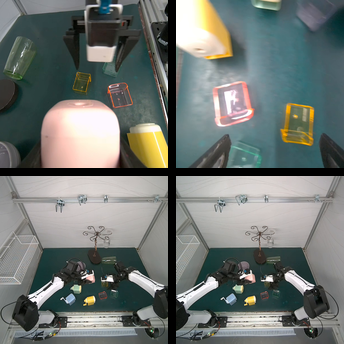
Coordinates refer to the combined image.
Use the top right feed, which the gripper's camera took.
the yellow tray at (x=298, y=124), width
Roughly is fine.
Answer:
Close to 0.06 metres.
